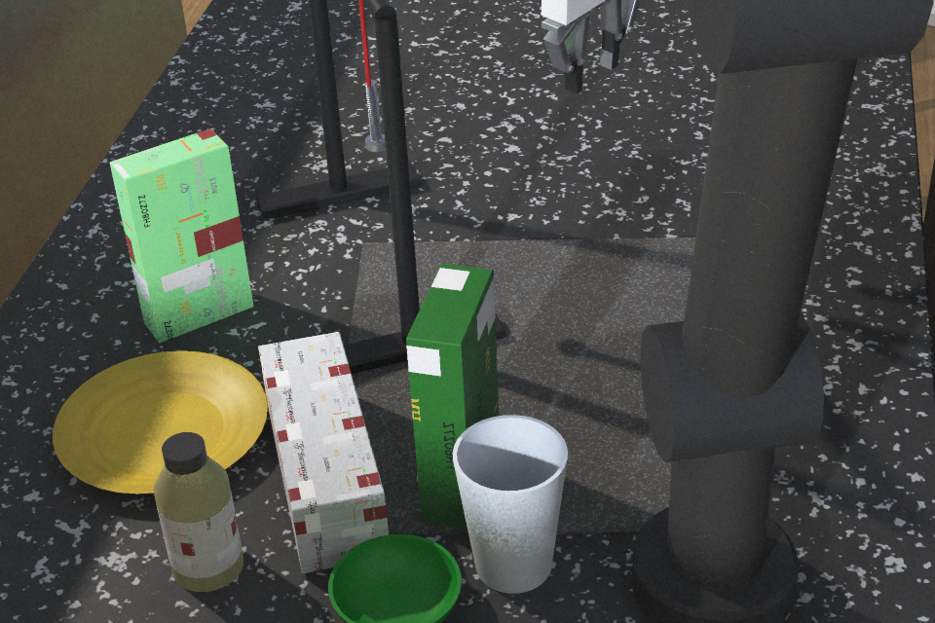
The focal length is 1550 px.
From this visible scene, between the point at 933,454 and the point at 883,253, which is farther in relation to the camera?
the point at 883,253

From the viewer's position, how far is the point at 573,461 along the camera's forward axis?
4.016 ft

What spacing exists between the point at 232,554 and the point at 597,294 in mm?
436

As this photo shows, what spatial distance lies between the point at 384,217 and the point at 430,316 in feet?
1.441

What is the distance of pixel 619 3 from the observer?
129.9 centimetres

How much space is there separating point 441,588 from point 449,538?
5.8 centimetres

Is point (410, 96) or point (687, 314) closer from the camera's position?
point (687, 314)

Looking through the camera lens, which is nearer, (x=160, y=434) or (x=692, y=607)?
(x=692, y=607)

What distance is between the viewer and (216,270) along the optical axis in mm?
1361

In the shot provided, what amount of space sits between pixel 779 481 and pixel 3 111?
0.922m

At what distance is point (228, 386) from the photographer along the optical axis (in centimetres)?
130.0

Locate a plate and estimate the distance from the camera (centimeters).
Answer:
(152, 409), 129.3 centimeters

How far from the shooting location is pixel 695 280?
91.0cm

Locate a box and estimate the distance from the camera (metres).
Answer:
(183, 234), 1.322 metres

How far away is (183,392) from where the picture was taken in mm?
1308

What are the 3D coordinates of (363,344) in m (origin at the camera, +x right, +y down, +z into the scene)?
(-0.089, 0.028, 1.333)

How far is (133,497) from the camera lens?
121.6 cm

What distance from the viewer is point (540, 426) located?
1099mm

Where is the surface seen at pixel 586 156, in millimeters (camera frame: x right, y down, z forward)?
(122, -159, 1584)
